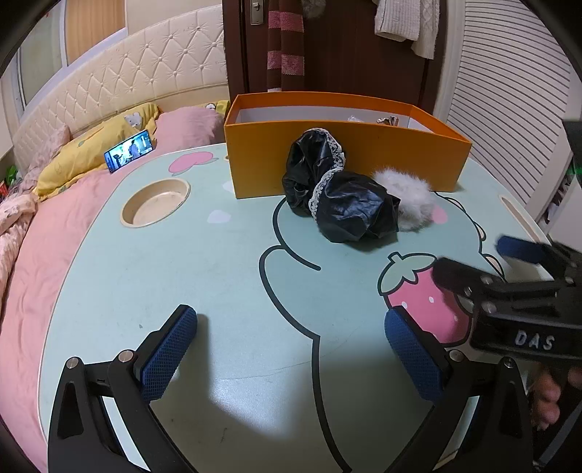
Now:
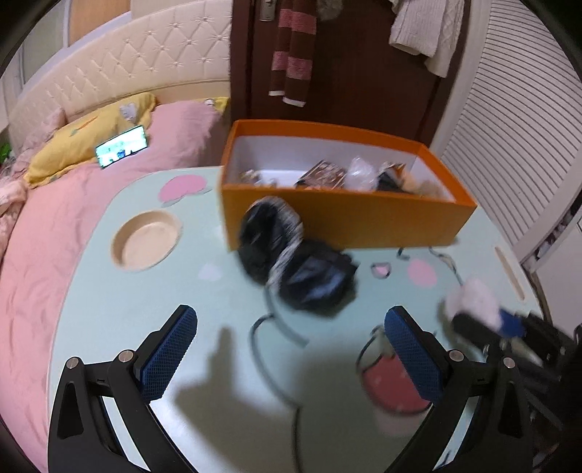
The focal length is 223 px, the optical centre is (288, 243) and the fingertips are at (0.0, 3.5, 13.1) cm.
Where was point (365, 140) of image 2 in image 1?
[357, 105]
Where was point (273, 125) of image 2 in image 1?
[271, 97]
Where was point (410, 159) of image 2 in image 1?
[403, 119]
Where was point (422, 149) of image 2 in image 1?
[414, 109]
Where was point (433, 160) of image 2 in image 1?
[425, 116]
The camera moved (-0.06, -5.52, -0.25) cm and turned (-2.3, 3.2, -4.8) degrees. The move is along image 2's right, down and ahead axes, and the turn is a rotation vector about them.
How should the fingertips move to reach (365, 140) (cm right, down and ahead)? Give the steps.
In image 1: (357, 105)
Lens distortion: too large to triangulate
Depth by eye ≈ 23.9 cm
Right of the camera ≈ 9.3 cm
Down from the camera ≈ -12.5 cm
From the fingertips = (right, down, depth) - fingertips = (9.3, -12.5, 23.9) - (0.0, 3.5, 13.1) = (9.3, -16.0, 10.8) cm
If I closed now, would that point be between the fingertips? no
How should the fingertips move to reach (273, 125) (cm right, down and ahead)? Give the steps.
In image 1: (271, 97)
Lens distortion: too large to triangulate
Depth by eye ≈ 21.7 cm
Right of the camera ≈ -1.6 cm
Down from the camera ≈ -12.8 cm
From the fingertips = (right, down, depth) - fingertips = (-1.6, -12.8, 21.7) - (0.0, 3.5, 13.1) = (-1.6, -16.3, 8.6) cm
If I closed now, would that point be between the fingertips? no
